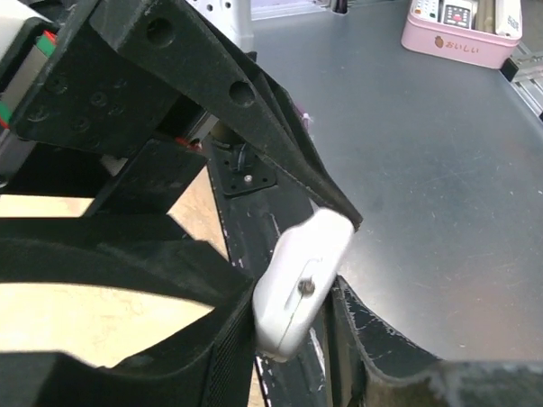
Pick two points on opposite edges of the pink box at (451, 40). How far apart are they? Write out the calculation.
Actual span ≈ 17.8 cm
Endpoints: (404, 29), (510, 55)
Apparent span = √((510 - 404)² + (55 - 29)²) = 109 px
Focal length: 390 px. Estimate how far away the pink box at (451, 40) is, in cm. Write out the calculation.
Depth = focal length · actual span / apparent span = 390 · 17.8 / 109 = 63.7 cm
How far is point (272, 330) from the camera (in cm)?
9.3
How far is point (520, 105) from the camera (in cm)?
61.7
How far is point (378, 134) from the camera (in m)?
0.558
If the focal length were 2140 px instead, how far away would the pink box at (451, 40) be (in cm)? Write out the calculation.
Depth = focal length · actual span / apparent span = 2140 · 17.8 / 109 = 349.5 cm
